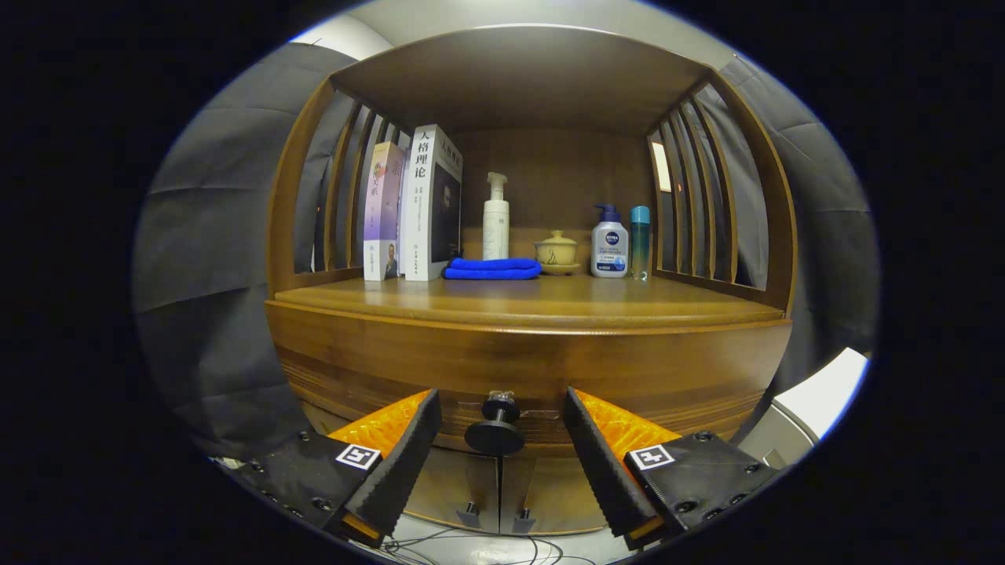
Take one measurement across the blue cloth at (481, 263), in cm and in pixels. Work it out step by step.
True span ≈ 12.4 cm
Endpoints: (450, 263), (539, 265)
Span in pixels = √((539 − 450)² + (265 − 263)²) = 89 px
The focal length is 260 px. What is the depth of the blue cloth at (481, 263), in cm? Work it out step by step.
Distance = focal length × true span ÷ span in pixels = 260 × 12.4 ÷ 89 = 36.2 cm
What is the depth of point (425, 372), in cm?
17.0
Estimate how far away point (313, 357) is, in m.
0.186
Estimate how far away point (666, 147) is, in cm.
33.8
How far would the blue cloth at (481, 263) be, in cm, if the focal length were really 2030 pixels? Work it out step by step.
Distance = focal length × true span ÷ span in pixels = 2030 × 12.4 ÷ 89 = 282.8 cm
